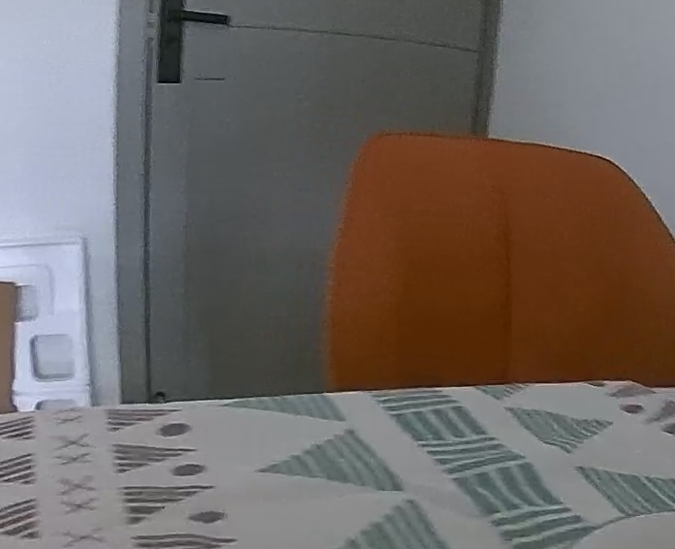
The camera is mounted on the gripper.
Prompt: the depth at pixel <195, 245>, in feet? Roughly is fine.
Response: 5 feet.

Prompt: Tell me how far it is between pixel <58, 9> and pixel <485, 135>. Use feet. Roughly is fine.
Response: 3 feet.

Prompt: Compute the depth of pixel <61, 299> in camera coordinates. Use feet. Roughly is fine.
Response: 5 feet.

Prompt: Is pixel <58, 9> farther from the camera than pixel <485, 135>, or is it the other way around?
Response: Pixel <485, 135>.

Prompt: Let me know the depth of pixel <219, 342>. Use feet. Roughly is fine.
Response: 6 feet.

